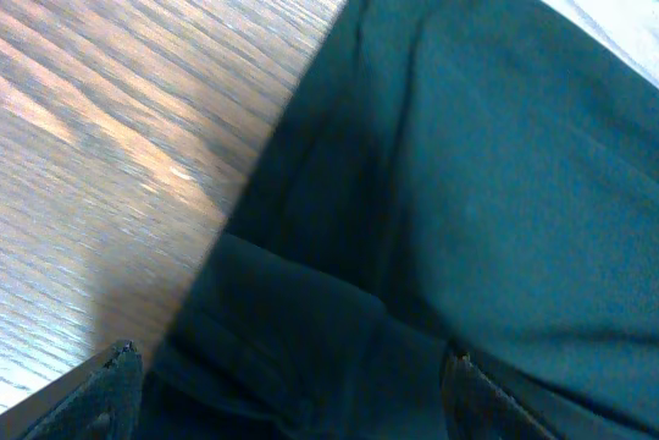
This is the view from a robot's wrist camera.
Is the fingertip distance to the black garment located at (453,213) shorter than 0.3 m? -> Yes
